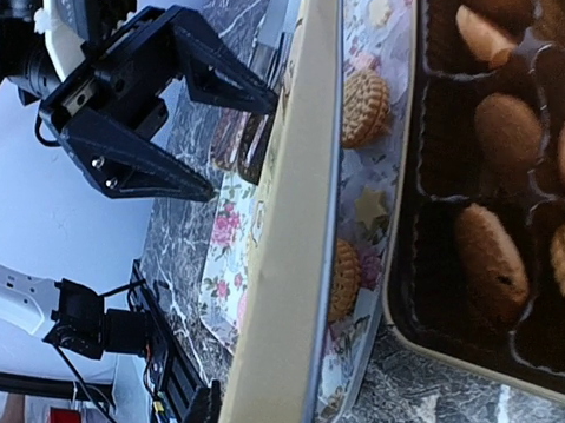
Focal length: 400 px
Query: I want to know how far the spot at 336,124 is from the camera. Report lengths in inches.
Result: The depth is 3.3 in.
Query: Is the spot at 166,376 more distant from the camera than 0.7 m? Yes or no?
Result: No.
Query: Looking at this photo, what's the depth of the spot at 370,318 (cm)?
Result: Roughly 19.9 cm.
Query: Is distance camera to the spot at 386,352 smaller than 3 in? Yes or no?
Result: No.
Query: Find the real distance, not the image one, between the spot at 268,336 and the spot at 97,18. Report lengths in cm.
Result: Roughly 16.7 cm in a straight line.
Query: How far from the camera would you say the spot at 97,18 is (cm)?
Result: Depth: 15.6 cm.
